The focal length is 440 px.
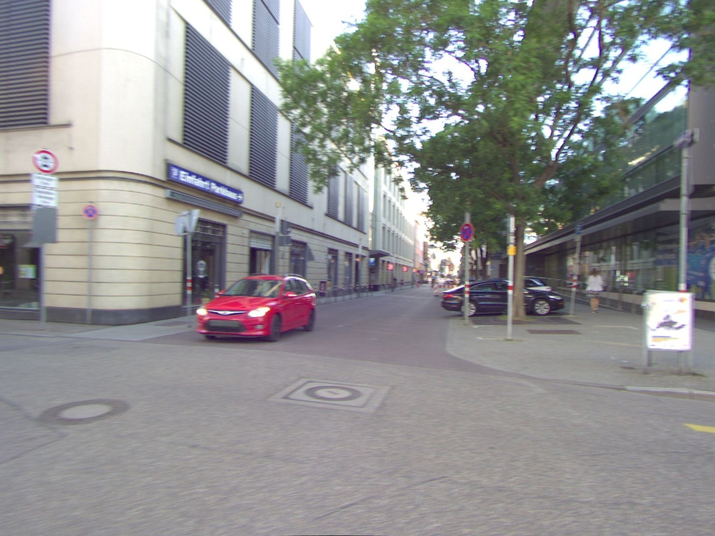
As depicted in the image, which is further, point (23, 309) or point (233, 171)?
point (233, 171)

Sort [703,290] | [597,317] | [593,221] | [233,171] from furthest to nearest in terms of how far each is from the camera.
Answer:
[593,221] > [233,171] > [703,290] > [597,317]

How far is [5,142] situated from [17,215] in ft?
7.17

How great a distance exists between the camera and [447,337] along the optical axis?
10.8 m

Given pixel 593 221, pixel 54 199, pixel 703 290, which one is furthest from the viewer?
pixel 593 221

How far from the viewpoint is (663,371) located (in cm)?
704

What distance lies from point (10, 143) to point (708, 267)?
22.7 meters

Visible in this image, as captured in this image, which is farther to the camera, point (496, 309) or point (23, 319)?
point (496, 309)

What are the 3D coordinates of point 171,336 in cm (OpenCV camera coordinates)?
(-426, 150, 985)

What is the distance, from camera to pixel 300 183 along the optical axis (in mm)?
26329

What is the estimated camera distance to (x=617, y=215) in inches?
709

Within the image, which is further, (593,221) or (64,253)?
(593,221)

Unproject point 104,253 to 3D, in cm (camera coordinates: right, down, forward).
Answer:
(-729, -39, 1236)

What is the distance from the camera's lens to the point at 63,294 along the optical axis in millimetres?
12619

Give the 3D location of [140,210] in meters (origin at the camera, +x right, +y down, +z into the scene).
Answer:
(-6.47, -1.64, 12.84)

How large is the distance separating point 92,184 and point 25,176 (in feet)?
8.81

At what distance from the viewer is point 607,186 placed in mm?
15986

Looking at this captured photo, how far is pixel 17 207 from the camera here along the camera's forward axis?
1319cm

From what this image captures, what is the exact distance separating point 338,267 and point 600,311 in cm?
2179

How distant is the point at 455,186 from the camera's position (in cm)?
1455

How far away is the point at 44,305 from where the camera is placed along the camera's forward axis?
41.7 feet

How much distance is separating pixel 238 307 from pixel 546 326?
333 inches

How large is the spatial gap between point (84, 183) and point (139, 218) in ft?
5.58
